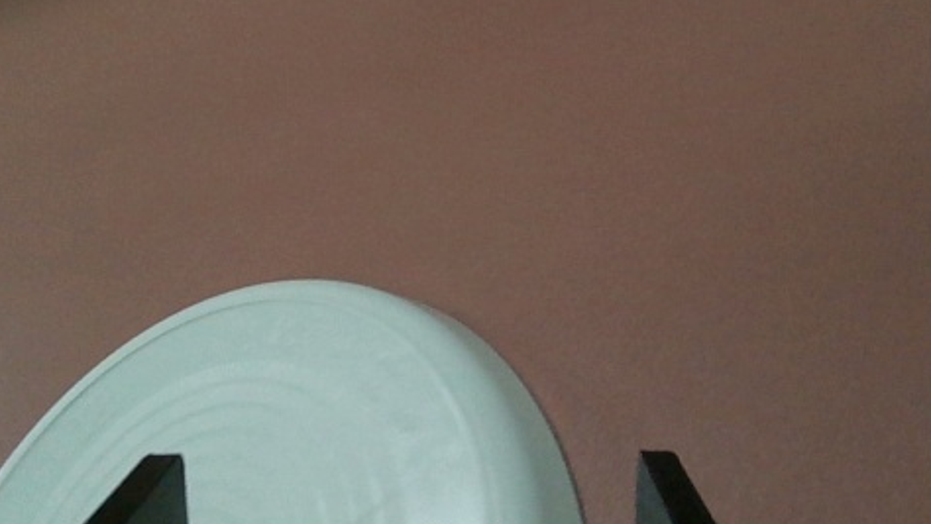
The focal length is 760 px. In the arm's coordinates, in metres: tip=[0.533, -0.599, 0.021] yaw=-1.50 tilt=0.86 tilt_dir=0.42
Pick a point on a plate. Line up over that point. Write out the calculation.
Plate: pixel (380, 487)
Where the gripper would land: (428, 482)
Gap right in the image ≈ -0.012 m
Gap up in the image ≈ 0.000 m
Image right, in the arm's axes = (cos(yaw), sin(yaw)) = (cos(-1.50), sin(-1.50)) = (0.071, -0.997)
Image up, in the arm's axes = (-sin(yaw), cos(yaw)) = (0.997, 0.071)
Move = gap right · image right + gap up · image up = -0.012 · (0.071, -0.997) + 0.000 · (0.997, 0.071) = (-0.001, 0.012) m
Goal = tip + move = (0.533, -0.599) + (-0.001, 0.012) = (0.532, -0.587) m
Distance to move = √((-0.001)² + 0.012²) = 0.012 m
Lined up before moving (within 0.02 m)? 0.012 < 0.02, so yes
